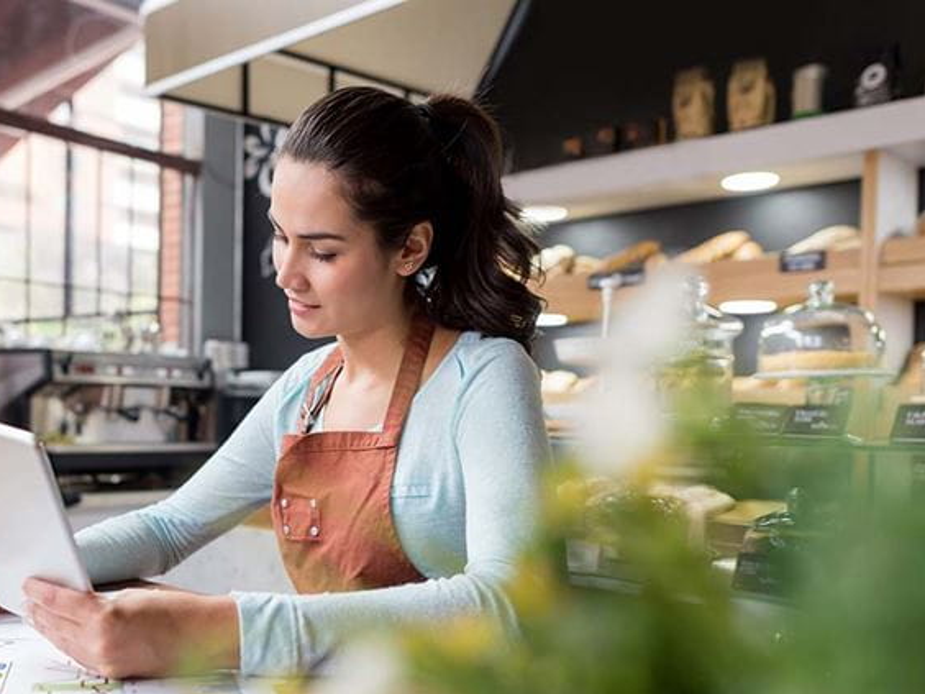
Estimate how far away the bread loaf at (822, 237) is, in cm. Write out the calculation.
Edge pixels: (785, 250), (860, 244)
Real size ≈ 23.5 cm
Size in the image = sqrt((860 - 785)^2 + (250 - 244)^2) = 75 px
Focal length ≈ 1050 px
Depth = focal length * real size / size in the image = 1050 * 23.5 / 75 = 329.0 cm
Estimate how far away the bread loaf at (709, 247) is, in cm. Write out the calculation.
Edge pixels: (678, 261), (750, 237)
Real size ≈ 25.7 cm
Size in the image = sqrt((750 - 678)^2 + (261 - 237)^2) = 76 px
Depth = focal length * real size / size in the image = 1050 * 25.7 / 76 = 355.1 cm
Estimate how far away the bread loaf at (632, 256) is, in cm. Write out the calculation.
Edge pixels: (596, 272), (660, 245)
Real size ≈ 25.2 cm
Size in the image = sqrt((660 - 596)^2 + (272 - 245)^2) = 69 px
Depth = focal length * real size / size in the image = 1050 * 25.2 / 69 = 383.5 cm
